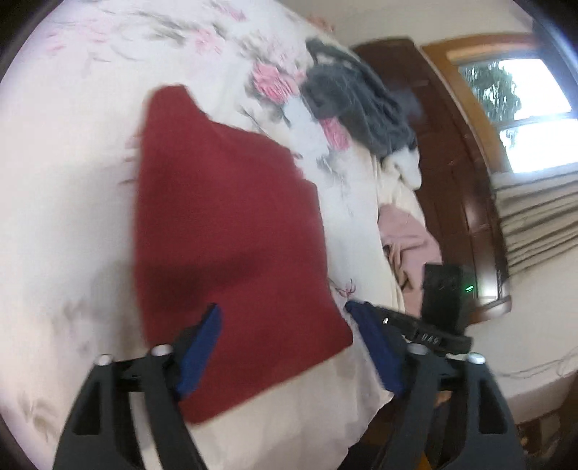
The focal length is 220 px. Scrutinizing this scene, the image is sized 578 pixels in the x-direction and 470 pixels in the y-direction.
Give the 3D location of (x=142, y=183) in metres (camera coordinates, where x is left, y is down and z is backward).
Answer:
(0.128, -0.055, -0.155)

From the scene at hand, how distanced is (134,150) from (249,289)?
0.577ft

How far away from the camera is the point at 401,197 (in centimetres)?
68.9

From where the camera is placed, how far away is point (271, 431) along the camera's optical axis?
0.625 ft

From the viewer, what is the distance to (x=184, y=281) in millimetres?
160

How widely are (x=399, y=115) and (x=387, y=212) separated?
1.388ft

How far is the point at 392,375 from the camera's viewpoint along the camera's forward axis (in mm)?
65

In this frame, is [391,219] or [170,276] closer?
[170,276]

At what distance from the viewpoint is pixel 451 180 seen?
833mm

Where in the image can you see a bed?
(72, 180)

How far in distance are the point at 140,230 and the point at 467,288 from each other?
34.6 cm

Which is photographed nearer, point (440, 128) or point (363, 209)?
point (363, 209)

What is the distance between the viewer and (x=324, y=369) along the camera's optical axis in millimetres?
289

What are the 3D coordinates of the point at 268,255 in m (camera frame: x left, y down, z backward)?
(0.021, 0.008, -0.221)

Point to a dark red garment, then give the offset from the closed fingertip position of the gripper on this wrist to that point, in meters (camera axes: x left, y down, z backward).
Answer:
[231, 246], offset (0.052, -0.036, -0.064)

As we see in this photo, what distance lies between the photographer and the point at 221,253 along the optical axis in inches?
7.35

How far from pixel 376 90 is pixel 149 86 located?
76.4 cm

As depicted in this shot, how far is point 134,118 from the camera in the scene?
159mm

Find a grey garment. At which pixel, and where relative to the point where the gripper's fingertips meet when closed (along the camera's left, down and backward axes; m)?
(357, 108), offset (-0.188, -0.420, -0.378)

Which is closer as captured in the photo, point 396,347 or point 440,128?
point 396,347
